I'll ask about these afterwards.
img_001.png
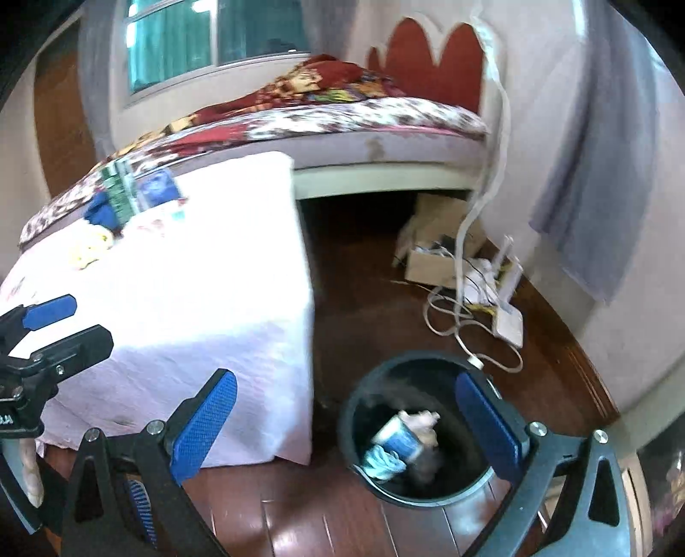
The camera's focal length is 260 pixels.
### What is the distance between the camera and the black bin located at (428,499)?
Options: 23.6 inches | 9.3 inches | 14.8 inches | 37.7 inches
9.3 inches

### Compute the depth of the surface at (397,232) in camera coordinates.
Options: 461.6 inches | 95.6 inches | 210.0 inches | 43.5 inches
43.5 inches

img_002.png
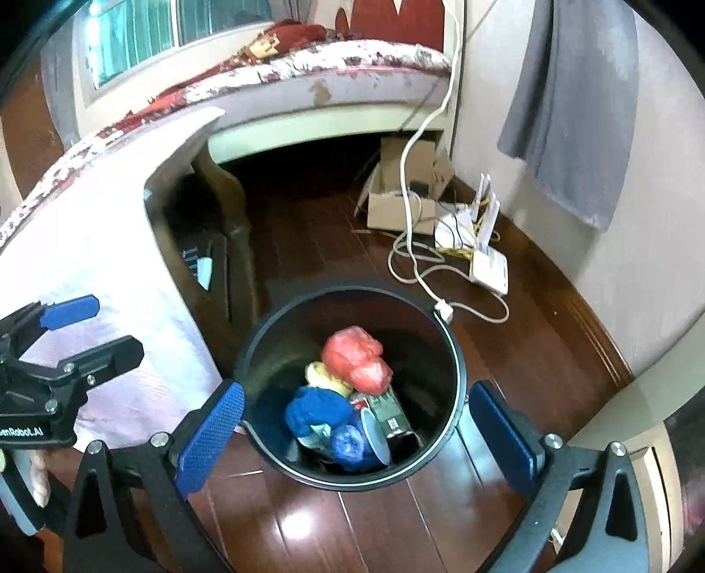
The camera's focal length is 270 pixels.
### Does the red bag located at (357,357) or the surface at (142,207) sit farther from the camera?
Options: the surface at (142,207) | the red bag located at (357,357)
the red bag located at (357,357)

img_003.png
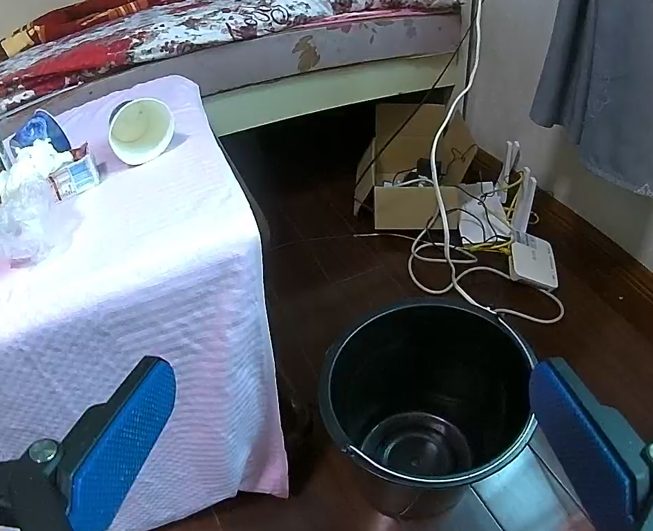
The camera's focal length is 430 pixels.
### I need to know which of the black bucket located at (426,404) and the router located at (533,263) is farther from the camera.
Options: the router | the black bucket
the router

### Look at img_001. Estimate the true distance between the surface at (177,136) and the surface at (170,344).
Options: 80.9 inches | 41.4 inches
41.4 inches

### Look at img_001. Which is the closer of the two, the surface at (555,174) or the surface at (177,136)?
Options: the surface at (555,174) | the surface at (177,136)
the surface at (555,174)

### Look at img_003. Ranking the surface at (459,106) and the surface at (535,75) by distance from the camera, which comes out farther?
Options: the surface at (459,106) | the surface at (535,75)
the surface at (459,106)

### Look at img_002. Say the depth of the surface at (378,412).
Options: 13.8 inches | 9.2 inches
13.8 inches

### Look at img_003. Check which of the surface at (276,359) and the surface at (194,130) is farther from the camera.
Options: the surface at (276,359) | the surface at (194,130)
the surface at (276,359)

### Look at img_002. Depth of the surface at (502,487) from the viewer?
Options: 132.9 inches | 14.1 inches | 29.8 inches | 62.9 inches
14.1 inches

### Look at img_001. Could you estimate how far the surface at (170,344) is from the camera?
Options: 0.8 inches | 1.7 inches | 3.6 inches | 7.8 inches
7.8 inches

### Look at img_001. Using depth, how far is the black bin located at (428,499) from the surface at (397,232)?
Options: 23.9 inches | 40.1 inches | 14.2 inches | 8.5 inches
40.1 inches

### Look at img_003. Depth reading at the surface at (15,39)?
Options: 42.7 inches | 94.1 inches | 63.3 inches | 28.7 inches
42.7 inches

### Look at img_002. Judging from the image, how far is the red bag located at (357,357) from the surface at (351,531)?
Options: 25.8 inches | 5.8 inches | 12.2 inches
12.2 inches

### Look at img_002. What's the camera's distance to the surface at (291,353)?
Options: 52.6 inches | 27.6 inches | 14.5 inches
14.5 inches

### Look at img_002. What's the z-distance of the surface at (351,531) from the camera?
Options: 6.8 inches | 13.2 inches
13.2 inches

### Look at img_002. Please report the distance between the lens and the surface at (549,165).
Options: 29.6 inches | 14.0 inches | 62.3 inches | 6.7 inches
14.0 inches

